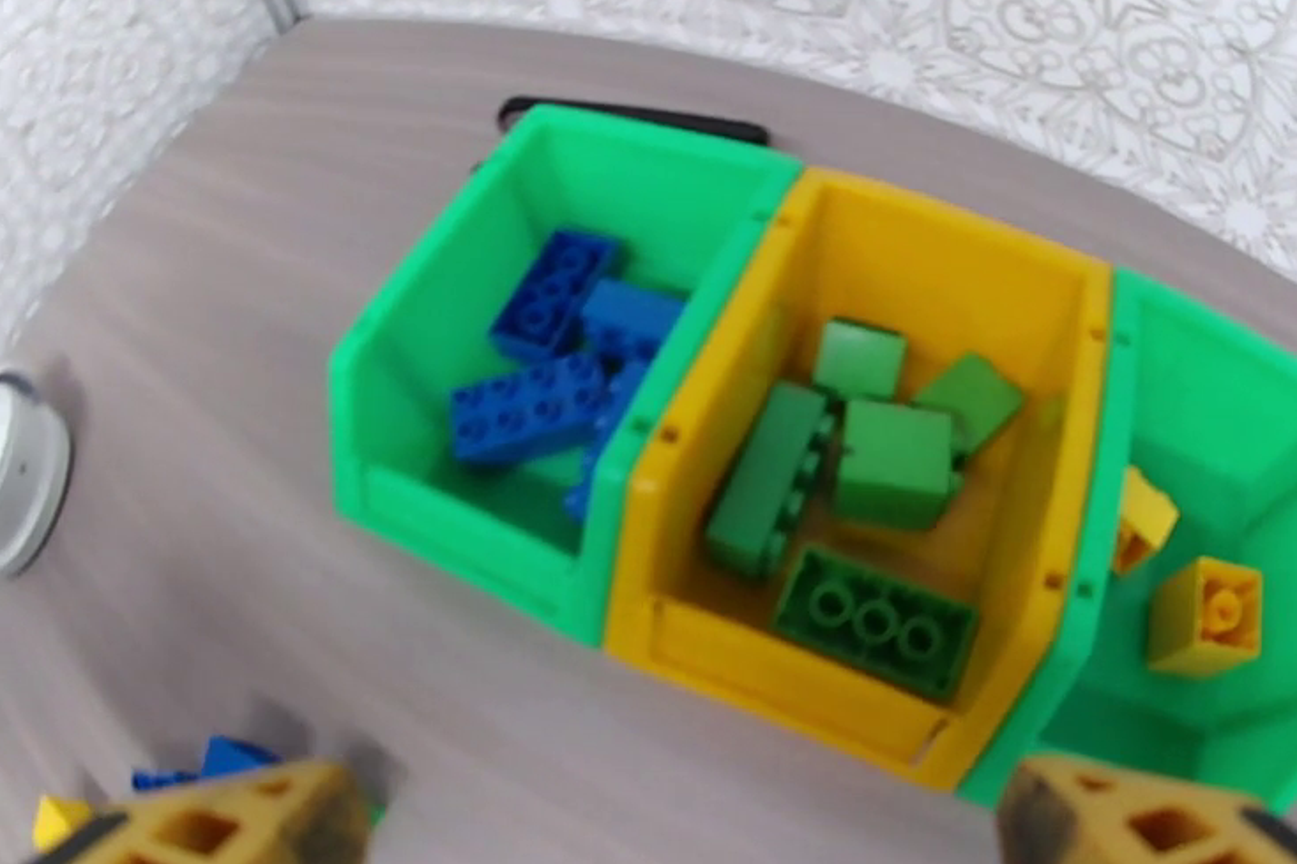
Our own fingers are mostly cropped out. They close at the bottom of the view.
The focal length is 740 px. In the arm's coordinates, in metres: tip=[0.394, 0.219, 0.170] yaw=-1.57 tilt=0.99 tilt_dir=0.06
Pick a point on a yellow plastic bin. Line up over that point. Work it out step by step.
Yellow plastic bin: pixel (766, 665)
Going straight down, the gripper lands at: (743, 820)
Error right in the image: about 0.009 m
Error up in the image: about 0.046 m
Image right, in the arm's axes = (cos(yaw), sin(yaw)) = (cos(-1.57), sin(-1.57)) = (0.001, -1.000)
Image up, in the arm's axes = (-sin(yaw), cos(yaw)) = (1.000, 0.001)
Move = error right * image right + error up * image up = 0.009 * (0.001, -1.000) + 0.046 * (1.000, 0.001) = (0.046, -0.009) m
Target = tip + move = (0.394, 0.219) + (0.046, -0.009) = (0.440, 0.210) m
Length of the move = sqrt(0.046^2 + (-0.009)^2) = 0.047 m
Lined up already (within 0.02 m)? 0.047 >= 0.02, so no
